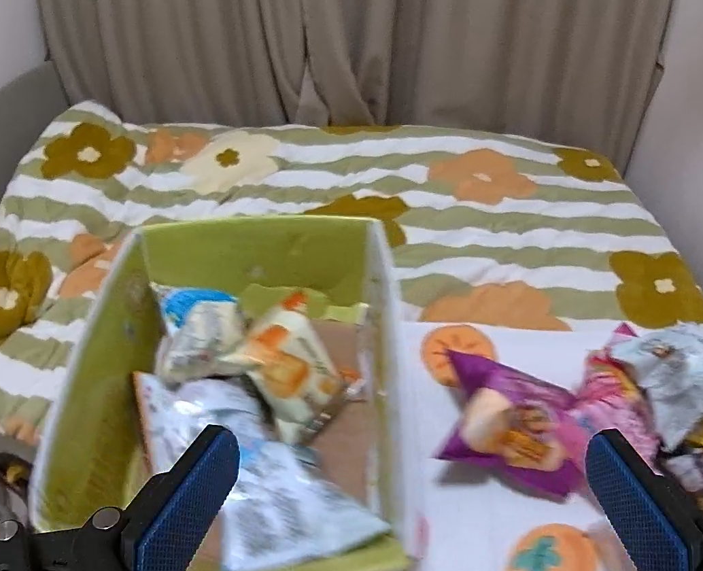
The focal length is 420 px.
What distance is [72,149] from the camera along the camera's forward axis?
96.1 centimetres

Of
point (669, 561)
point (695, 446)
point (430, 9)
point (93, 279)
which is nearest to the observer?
point (669, 561)

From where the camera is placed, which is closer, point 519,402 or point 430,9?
point 519,402

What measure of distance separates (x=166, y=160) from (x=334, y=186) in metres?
0.517

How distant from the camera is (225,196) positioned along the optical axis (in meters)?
0.995

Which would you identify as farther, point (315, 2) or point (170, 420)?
point (315, 2)

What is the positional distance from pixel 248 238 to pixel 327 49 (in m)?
0.917

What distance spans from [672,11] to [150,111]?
1768mm

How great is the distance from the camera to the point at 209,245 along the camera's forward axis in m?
0.403

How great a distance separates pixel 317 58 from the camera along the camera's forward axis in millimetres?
1105

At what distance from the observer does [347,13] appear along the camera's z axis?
3.424ft

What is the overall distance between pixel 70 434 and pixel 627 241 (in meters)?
1.118

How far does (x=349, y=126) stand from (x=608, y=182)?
0.816 metres

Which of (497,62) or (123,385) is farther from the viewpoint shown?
(497,62)

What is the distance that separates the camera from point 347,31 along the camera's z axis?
1074 millimetres

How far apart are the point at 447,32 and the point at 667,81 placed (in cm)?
74.3

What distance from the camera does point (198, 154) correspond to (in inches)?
43.94

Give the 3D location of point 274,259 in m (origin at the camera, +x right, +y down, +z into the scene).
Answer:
(-0.078, -0.027, 0.419)

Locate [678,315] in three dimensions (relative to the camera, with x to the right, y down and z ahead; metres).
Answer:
(0.706, 0.053, 0.709)

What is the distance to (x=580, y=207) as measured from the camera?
981mm

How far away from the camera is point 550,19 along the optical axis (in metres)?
1.012

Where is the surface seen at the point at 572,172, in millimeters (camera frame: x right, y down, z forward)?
(650, -355, 1105)

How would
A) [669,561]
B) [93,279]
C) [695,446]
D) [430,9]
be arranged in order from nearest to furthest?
[669,561], [695,446], [93,279], [430,9]
